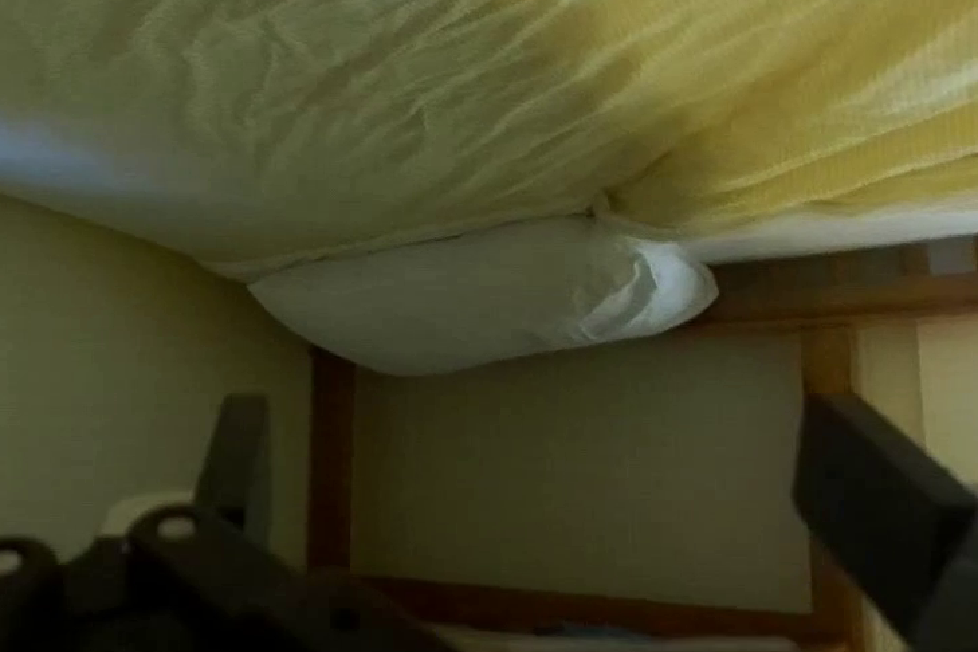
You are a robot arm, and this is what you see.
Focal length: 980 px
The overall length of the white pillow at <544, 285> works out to 0.64 m.
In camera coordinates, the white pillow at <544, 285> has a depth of 1.36 m.
